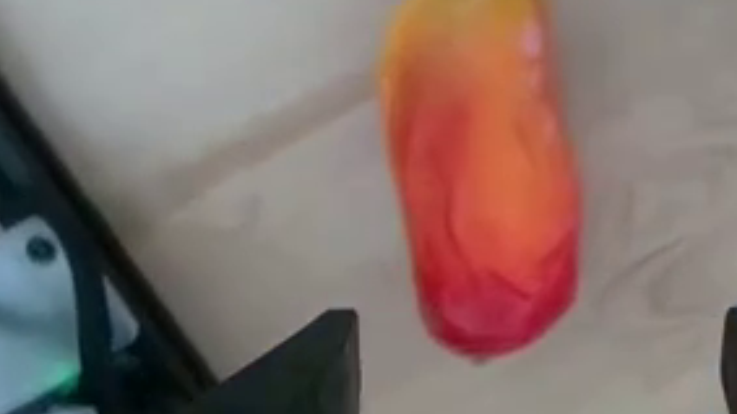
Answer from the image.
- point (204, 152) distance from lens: 29.0 cm
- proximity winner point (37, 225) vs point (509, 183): point (509, 183)
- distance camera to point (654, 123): 27.0 cm
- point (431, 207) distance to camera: 23.6 cm
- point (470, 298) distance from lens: 24.0 cm
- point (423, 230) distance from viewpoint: 24.0 cm
